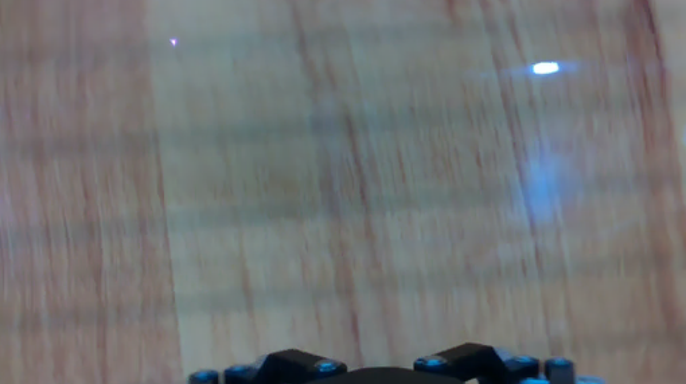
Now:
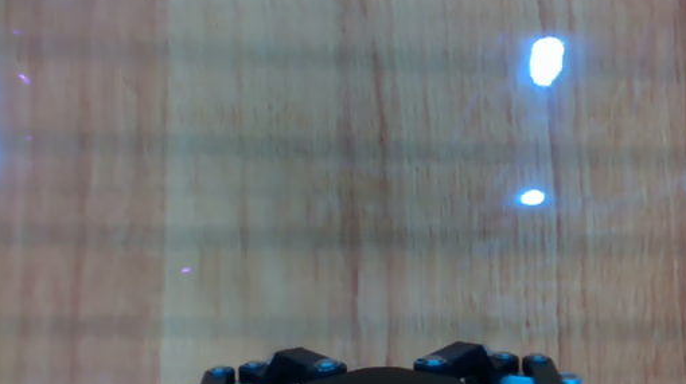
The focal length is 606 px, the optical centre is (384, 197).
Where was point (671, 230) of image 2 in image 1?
[643, 247]
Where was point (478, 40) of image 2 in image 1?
[442, 96]
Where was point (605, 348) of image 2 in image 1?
[594, 362]
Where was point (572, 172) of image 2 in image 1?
[543, 204]
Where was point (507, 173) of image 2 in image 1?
[483, 211]
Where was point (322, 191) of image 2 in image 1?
[316, 248]
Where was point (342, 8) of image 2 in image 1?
[316, 83]
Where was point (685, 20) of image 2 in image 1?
[632, 53]
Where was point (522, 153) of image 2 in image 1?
[495, 193]
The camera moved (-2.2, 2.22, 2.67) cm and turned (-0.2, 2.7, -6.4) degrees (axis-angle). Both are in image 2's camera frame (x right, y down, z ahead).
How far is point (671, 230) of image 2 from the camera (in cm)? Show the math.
In image 1: (643, 247)
Lens distortion: small
Without the rotation = (643, 247) rotated by (0.2, -2.7, 6.4) degrees = (603, 270)
Parallax in x = 603 − 671 = -68 px
Pixels from centre = 603 − 384 = 219 px
Depth = (focal length × move right − pixels from centre × move ahead) / parallax = (606 × (-2.2) − 219 × 2.67) / (-68) = (-1333.2 − 584.73) / (-68) = -1917.93 / (-68) = 28.2 cm
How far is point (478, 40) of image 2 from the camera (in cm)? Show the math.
In image 1: (442, 96)
Lens distortion: small
Without the rotation = (442, 96) rotated by (0.2, -2.7, 6.4) degrees = (424, 100)
Parallax in y = 100 − 40 = 60 px
Pixels from centre = 100 − 197 = -97 px
Depth = (focal length × move down − pixels from centre × move ahead) / parallax = (606 × 2.22 − (-97) × 2.67) / 60 = (1345.32 − (-258.99)) / 60 = 1604.31 / 60 = 26.7 cm
